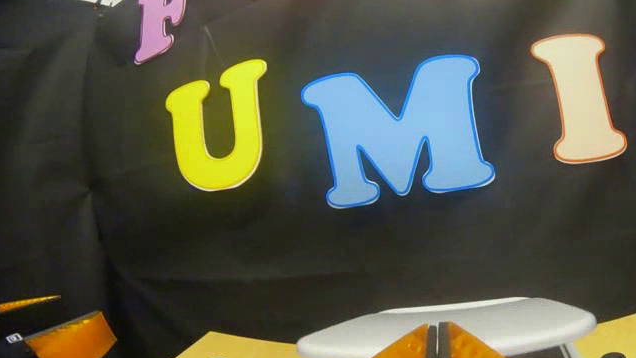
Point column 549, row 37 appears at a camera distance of 43.8 centimetres.
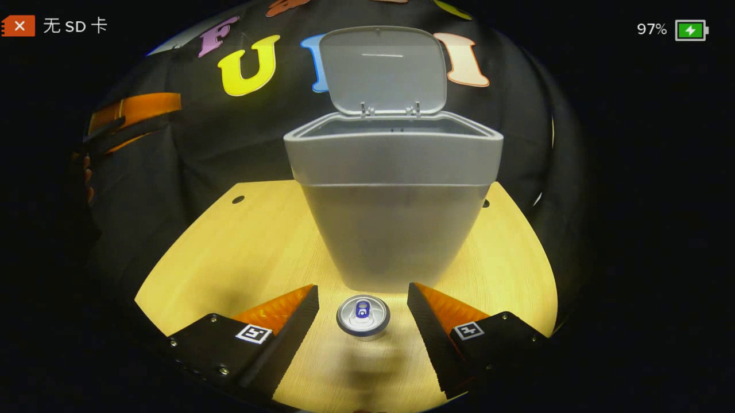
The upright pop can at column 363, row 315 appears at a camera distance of 14.6 centimetres.
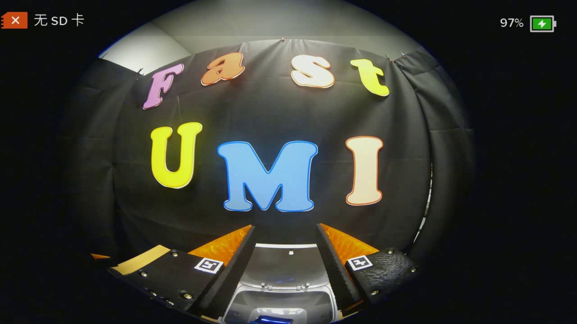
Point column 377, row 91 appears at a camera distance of 47.2 centimetres.
